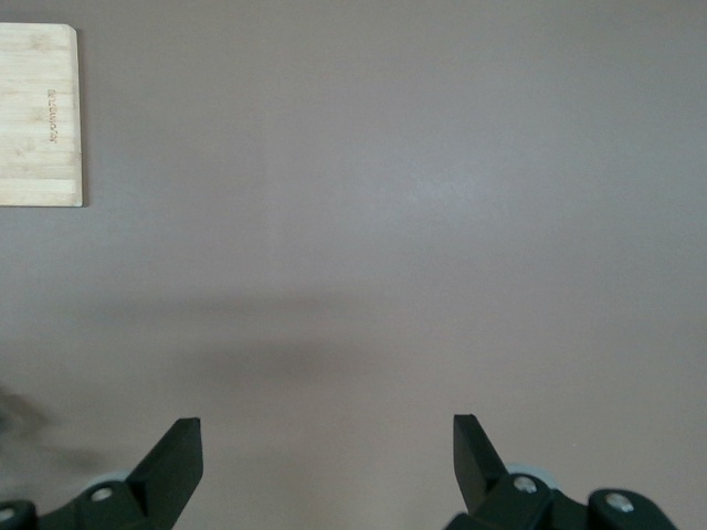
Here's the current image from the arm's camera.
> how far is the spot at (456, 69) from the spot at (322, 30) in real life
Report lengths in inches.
7.5
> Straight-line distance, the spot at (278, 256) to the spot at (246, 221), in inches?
2.6
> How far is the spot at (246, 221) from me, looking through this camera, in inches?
23.6
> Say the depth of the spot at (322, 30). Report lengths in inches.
22.6
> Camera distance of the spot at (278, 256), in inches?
23.7
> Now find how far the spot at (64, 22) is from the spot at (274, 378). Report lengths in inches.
22.4
